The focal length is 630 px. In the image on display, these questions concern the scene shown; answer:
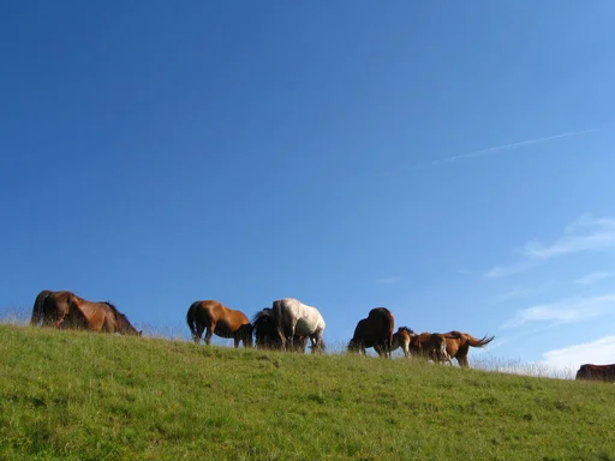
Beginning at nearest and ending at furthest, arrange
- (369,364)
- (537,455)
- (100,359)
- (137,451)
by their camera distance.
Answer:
(137,451)
(537,455)
(100,359)
(369,364)

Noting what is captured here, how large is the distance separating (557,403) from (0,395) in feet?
41.7

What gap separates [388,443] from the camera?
11.3 m

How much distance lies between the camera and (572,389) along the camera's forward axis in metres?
18.7

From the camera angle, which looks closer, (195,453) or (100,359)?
(195,453)

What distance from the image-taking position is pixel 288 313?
924 inches

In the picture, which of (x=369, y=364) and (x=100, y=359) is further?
(x=369, y=364)

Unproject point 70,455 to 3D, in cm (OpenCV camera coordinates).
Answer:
(-345, 328, 939)

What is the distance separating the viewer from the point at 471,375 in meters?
19.4

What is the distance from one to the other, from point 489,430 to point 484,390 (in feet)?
13.1

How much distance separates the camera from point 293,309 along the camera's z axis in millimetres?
23661

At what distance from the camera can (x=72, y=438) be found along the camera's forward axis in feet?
32.4

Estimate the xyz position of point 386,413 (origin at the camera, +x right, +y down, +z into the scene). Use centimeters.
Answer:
(167, 390, 1352)

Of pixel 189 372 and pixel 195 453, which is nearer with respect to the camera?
pixel 195 453

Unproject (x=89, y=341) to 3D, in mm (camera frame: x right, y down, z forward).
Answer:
(-5507, 2812, 16223)

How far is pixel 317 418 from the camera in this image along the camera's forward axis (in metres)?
12.4

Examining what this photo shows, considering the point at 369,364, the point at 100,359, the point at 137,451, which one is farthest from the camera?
the point at 369,364

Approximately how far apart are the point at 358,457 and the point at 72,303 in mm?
13632

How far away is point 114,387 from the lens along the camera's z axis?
1255 cm

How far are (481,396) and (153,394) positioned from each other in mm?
8233

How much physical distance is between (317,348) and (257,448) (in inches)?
538

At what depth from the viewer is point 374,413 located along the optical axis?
1344cm

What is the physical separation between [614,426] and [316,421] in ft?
23.9
